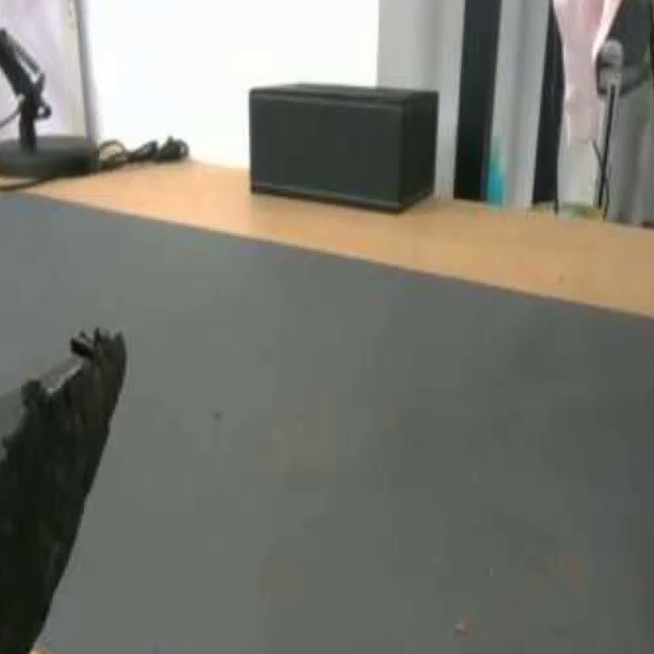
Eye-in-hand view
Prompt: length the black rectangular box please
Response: The object referred to as the black rectangular box is roughly 8.8in long.

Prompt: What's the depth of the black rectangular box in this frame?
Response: From the viewpoint of this photo, the black rectangular box is 29.3in away.

